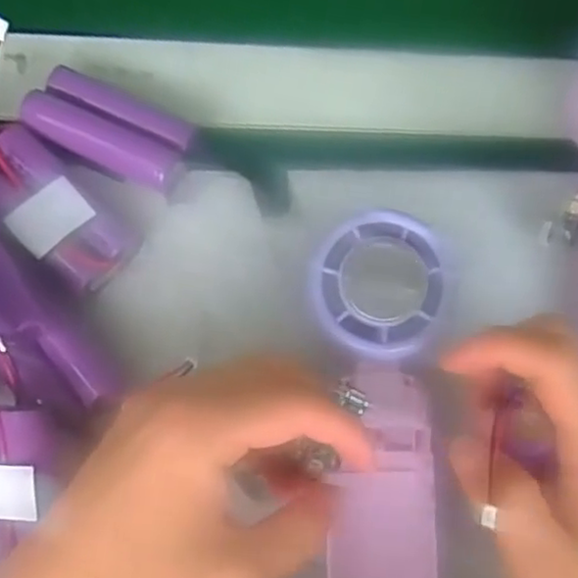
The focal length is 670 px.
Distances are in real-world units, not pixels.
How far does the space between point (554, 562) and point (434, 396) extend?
8.2 centimetres

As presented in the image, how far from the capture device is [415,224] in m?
0.255

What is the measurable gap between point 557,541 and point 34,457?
18.8 centimetres

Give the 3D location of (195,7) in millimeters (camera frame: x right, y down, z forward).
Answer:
(-76, -235, 638)

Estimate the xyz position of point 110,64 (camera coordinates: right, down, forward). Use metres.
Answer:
(-0.079, -0.099, 0.338)

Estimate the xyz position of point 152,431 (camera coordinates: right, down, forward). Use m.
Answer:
(-0.040, 0.042, 0.197)

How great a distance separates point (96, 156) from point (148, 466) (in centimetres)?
16.2

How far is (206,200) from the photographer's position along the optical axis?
312 mm

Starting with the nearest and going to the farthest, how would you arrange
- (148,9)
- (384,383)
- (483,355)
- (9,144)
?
(483,355) → (384,383) → (9,144) → (148,9)

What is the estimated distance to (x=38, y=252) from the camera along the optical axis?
283 millimetres

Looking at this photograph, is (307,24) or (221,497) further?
(307,24)

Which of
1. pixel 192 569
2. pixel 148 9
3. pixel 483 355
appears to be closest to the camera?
pixel 192 569

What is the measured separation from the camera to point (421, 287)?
9.73 inches

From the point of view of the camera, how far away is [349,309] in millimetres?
247

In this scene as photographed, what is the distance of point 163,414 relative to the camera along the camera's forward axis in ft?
0.659

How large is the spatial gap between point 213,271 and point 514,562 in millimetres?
175

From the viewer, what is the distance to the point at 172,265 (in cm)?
30.2

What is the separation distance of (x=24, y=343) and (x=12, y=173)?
69 millimetres

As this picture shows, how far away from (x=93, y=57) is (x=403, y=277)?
0.185 meters

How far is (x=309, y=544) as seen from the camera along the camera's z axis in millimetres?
213

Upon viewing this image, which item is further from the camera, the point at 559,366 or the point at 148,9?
the point at 148,9

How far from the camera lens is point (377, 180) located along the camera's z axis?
0.313 meters
